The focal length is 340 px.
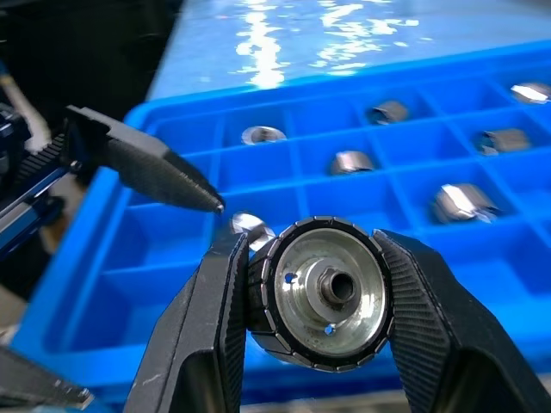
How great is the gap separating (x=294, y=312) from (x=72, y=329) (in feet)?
0.357

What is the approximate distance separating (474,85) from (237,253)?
0.251m

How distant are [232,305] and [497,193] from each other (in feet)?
0.551

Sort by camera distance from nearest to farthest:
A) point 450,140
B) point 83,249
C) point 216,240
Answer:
point 216,240
point 83,249
point 450,140

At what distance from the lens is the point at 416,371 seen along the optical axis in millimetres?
70

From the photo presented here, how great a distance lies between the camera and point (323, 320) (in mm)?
79

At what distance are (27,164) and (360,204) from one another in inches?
6.52

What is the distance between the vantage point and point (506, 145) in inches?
8.15

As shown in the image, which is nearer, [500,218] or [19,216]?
[19,216]

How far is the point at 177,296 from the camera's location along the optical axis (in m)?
0.069

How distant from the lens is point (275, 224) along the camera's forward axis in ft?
0.673

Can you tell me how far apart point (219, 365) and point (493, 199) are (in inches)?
6.98

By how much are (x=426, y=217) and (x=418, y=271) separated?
0.452 feet

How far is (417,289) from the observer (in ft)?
0.232

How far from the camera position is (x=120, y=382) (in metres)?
0.116

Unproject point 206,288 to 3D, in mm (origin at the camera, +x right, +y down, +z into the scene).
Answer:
(-13, 17, 70)

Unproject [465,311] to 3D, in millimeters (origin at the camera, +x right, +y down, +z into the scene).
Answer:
(37, 20, 64)

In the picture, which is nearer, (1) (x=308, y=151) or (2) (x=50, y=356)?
(2) (x=50, y=356)

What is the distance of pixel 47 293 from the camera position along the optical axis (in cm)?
14.5

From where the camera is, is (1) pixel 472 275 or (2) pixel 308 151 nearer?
(1) pixel 472 275

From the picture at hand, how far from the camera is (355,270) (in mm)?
87

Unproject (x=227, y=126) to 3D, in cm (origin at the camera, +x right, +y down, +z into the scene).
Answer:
(-3.3, -6.1, 25.8)

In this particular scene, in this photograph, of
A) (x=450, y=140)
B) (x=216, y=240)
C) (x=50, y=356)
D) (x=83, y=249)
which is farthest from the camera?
(x=450, y=140)
